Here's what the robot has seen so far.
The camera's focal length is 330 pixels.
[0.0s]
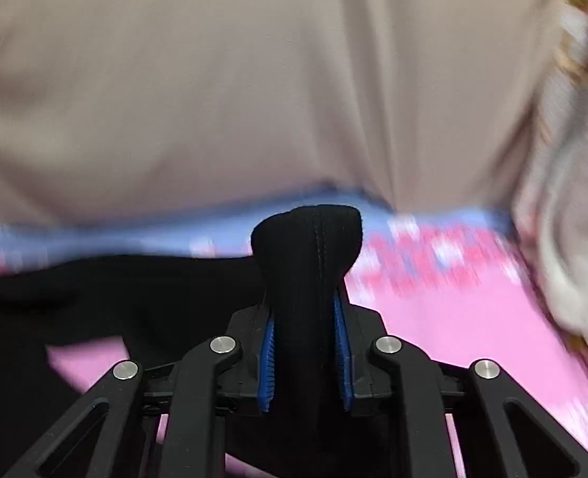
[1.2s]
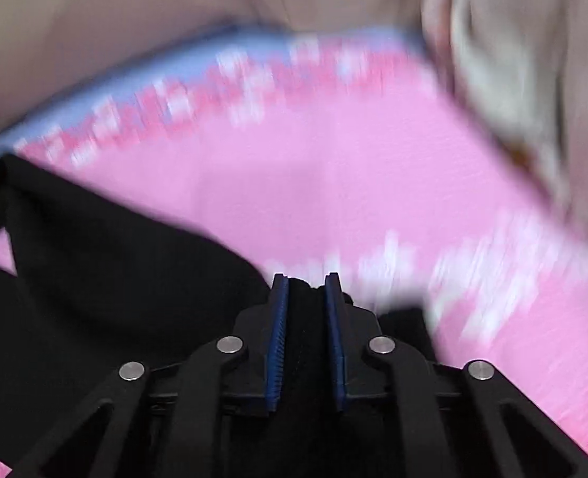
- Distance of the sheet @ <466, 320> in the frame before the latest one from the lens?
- Approx. 11.7 inches
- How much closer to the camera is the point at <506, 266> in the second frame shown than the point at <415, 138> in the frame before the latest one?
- 5.9 inches
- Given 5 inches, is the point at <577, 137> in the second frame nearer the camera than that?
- No
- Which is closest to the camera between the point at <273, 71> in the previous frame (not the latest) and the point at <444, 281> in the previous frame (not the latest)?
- The point at <273, 71> in the previous frame (not the latest)
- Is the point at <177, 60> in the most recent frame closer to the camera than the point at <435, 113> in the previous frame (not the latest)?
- No
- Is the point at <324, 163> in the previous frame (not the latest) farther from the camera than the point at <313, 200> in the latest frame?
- Yes
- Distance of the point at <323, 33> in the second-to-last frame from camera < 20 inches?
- Yes
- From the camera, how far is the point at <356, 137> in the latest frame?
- Approx. 10.1 inches
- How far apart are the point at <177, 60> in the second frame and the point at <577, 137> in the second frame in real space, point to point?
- Approx. 18.6 inches
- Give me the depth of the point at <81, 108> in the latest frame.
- Approx. 15.3 inches
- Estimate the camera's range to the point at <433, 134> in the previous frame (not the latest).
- Approx. 12.6 inches
